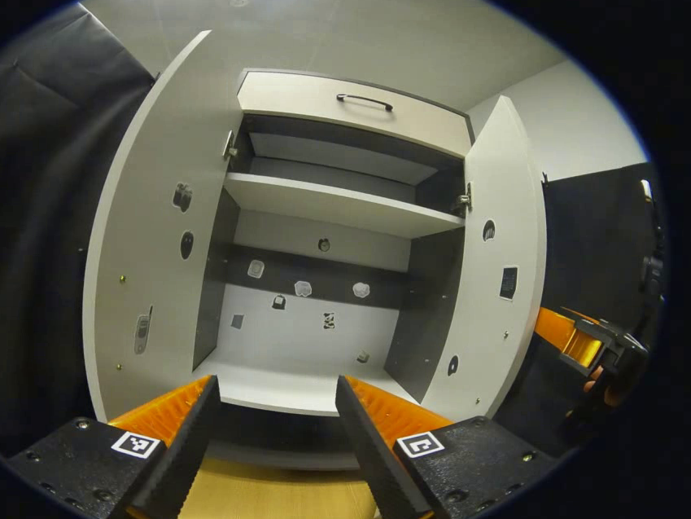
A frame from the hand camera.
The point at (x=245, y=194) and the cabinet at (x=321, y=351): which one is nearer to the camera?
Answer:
The point at (x=245, y=194) is closer to the camera.
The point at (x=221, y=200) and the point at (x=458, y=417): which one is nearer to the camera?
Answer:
The point at (x=458, y=417) is closer to the camera.
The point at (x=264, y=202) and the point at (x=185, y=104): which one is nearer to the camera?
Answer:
The point at (x=185, y=104) is closer to the camera.
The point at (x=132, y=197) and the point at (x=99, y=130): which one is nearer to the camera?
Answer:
The point at (x=132, y=197) is closer to the camera.
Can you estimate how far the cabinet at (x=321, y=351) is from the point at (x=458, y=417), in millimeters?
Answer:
About 412mm, straight-line.
